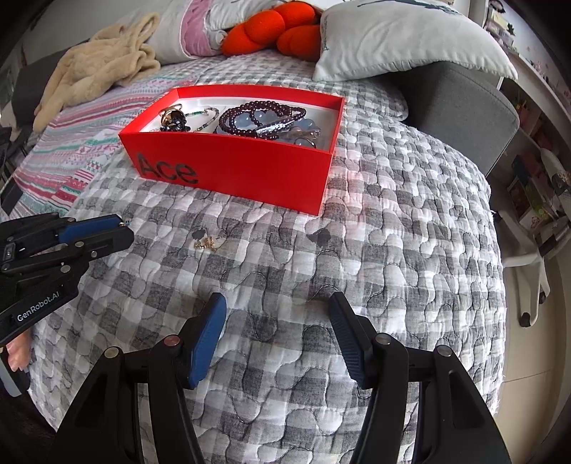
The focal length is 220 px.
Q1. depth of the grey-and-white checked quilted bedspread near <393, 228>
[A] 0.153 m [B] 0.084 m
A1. [A]

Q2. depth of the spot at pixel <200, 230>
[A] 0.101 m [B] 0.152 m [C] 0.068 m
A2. [B]

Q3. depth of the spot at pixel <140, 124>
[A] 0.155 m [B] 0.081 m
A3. [A]

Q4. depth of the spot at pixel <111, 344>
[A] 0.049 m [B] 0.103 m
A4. [B]

